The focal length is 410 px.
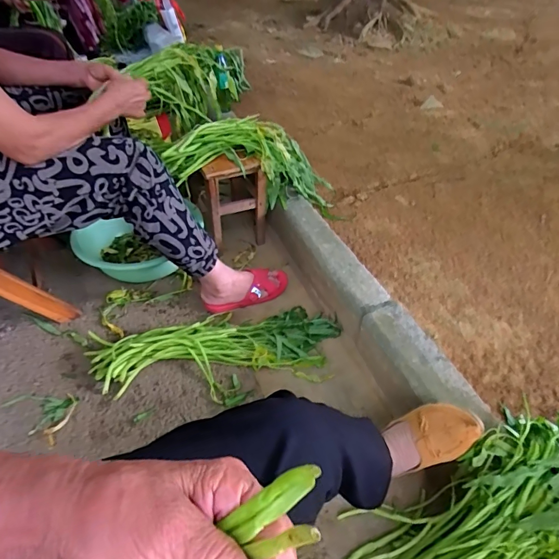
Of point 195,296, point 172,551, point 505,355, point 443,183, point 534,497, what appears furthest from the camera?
point 443,183

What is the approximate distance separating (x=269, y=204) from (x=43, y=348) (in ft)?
2.28

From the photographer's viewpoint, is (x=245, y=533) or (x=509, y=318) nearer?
(x=245, y=533)

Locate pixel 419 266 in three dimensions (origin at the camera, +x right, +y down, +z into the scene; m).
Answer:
(0.377, -0.034, 1.096)

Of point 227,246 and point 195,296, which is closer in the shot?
point 195,296

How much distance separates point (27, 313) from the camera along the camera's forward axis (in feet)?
3.36

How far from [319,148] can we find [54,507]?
154.7 centimetres

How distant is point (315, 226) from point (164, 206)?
436 mm

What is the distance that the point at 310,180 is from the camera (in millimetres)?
1263

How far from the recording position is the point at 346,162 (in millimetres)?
1514

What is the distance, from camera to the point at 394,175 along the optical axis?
4.725 feet

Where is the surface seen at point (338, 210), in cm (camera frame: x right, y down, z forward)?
(18.6, -21.9, 128.5)

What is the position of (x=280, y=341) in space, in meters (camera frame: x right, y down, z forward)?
(0.002, 0.147, 0.965)

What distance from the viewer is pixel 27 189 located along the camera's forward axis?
73.6cm

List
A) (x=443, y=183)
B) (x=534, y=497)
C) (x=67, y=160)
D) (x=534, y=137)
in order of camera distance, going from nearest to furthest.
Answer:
(x=534, y=497), (x=67, y=160), (x=443, y=183), (x=534, y=137)

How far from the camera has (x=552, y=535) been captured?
21.14 inches

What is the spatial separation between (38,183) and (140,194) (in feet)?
0.58

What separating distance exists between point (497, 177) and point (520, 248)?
1.323 feet

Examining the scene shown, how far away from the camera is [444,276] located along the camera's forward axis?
42.13 inches

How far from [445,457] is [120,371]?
0.67 m

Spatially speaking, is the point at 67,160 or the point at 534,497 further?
the point at 67,160

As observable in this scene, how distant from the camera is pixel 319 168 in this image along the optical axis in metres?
1.45

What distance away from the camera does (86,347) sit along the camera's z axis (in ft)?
3.16
